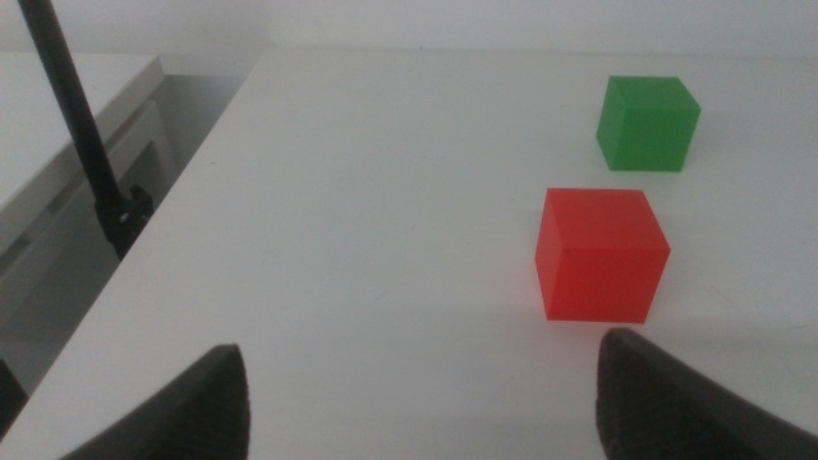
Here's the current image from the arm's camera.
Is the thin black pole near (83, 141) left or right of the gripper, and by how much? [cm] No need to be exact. left by 25 centimeters
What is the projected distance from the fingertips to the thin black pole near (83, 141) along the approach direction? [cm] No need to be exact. 33 centimeters
